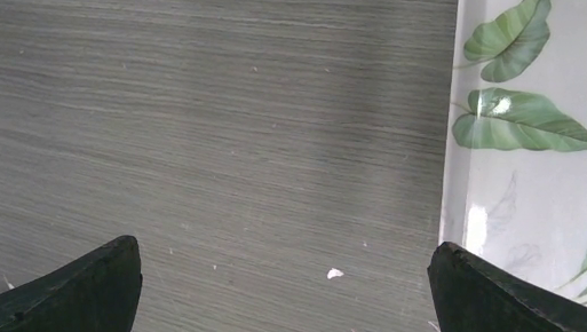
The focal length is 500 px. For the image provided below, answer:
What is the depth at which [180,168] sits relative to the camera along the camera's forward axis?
32.5 centimetres

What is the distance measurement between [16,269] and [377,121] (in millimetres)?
314

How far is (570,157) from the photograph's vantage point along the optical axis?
0.780 feet

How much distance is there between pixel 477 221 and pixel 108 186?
245mm

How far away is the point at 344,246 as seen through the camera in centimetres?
29.1

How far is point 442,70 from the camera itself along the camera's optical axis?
0.848 feet

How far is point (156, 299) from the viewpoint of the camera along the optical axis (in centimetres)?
34.6

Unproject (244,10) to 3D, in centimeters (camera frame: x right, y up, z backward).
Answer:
(-2.9, 9.0, -29.5)

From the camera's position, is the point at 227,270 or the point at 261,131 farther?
the point at 227,270

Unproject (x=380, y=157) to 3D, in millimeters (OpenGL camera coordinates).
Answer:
(48, 4, -276)

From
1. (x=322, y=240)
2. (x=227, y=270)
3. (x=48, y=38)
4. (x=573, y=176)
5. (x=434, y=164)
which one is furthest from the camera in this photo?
(x=48, y=38)

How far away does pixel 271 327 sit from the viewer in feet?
1.035

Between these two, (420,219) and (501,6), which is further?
(420,219)

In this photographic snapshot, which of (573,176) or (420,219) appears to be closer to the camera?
(573,176)

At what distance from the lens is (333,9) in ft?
0.903

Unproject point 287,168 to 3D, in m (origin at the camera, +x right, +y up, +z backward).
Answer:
(-0.003, -0.002, -0.297)

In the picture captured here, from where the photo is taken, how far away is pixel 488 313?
0.104m

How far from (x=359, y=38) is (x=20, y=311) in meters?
0.225

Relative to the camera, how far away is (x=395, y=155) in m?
0.273

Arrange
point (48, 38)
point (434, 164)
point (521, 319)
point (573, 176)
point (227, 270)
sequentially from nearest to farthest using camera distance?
point (521, 319) → point (573, 176) → point (434, 164) → point (227, 270) → point (48, 38)

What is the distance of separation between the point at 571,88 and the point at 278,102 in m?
0.152

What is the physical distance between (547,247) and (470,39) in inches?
4.38

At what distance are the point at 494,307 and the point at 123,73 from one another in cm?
29.2
